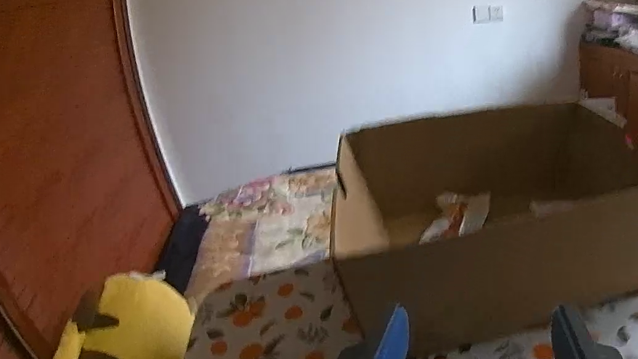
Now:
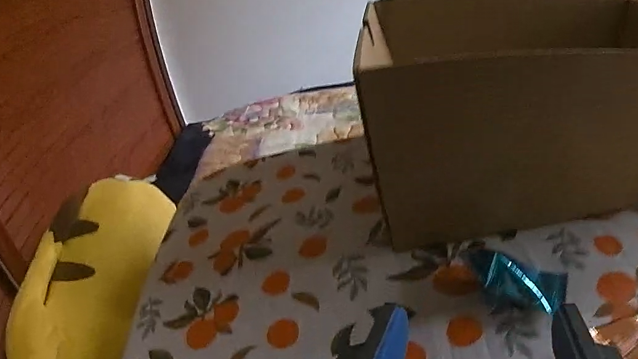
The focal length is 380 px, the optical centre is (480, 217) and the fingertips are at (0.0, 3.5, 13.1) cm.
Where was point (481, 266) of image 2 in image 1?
out of view
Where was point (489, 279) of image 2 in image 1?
out of view
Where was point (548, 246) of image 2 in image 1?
[496, 357]
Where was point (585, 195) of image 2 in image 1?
[529, 309]
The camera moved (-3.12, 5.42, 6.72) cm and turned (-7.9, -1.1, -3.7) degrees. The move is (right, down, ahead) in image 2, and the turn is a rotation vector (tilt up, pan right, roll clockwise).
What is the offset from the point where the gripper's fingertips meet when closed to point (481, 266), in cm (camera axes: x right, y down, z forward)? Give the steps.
In image 1: out of view, so can't triangulate
Depth ~ 19.6 cm
Right of the camera = (x - centre x) * depth / focal length = (481 - 480) * 19.6 / 380 = 0.1 cm
Down from the camera = (y - centre y) * depth / focal length = (266 - 217) * 19.6 / 380 = 2.5 cm
From the fingertips = (right, down, depth) - fingertips = (0.1, 2.5, 19.6) - (0.0, 3.5, 13.1) = (0.1, -1.0, 6.5) cm
Between the fingers? no
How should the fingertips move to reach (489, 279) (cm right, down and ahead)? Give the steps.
In image 1: out of view, so can't triangulate
Depth ~ 19.1 cm
Right of the camera = (x - centre x) * depth / focal length = (489 - 480) * 19.1 / 380 = 0.5 cm
Down from the camera = (y - centre y) * depth / focal length = (279 - 217) * 19.1 / 380 = 3.1 cm
From the fingertips = (right, down, depth) - fingertips = (0.5, 3.1, 19.1) - (0.0, 3.5, 13.1) = (0.5, -0.4, 6.0) cm
Between the fingers? no
